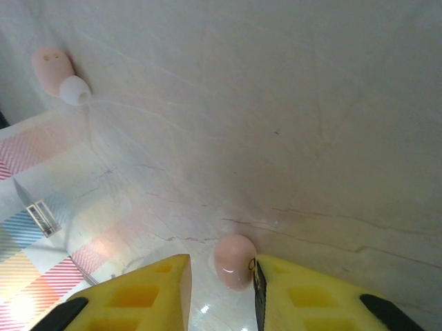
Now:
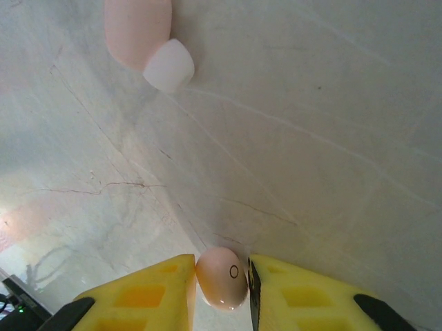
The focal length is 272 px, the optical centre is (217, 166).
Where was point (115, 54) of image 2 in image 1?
[46, 92]
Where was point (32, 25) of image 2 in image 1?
[37, 87]
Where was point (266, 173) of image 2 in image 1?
[140, 140]
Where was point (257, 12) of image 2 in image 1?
[92, 50]
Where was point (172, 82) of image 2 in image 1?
[75, 99]
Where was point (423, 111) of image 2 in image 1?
[157, 78]
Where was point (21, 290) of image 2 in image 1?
hidden
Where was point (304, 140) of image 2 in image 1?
[138, 113]
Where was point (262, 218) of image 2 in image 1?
[154, 173]
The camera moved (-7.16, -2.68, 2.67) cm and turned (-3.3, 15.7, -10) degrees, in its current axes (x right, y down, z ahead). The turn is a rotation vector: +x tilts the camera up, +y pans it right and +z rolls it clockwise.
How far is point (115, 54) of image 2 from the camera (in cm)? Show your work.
Match in image 1: (46, 92)
Lens distortion: small
With the camera's turn undone = (46, 92) rotated by (3.3, -15.7, 10) degrees = (-66, 9)
Parallax in x = -66 - 115 = -181 px
Pixels from centre = -66 - 217 = -283 px
Depth = (focal length * move right - pixels from centre * move ahead) / parallax = (272 * (-7.16) - (-283) * 2.67) / (-181) = (-1947.52 - (-755.61)) / (-181) = -1191.91 / (-181) = 6.6 cm
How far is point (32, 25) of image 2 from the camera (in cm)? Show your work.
Match in image 1: (37, 87)
Lens distortion: small
With the camera's turn undone = (37, 87) rotated by (3.3, -15.7, 10) degrees = (-79, -1)
Parallax in x = -79 - 32 = -111 px
Pixels from centre = -79 - 217 = -296 px
Depth = (focal length * move right - pixels from centre * move ahead) / parallax = (272 * (-7.16) - (-296) * 2.67) / (-111) = (-1947.52 - (-790.32)) / (-111) = -1157.2 / (-111) = 10.4 cm
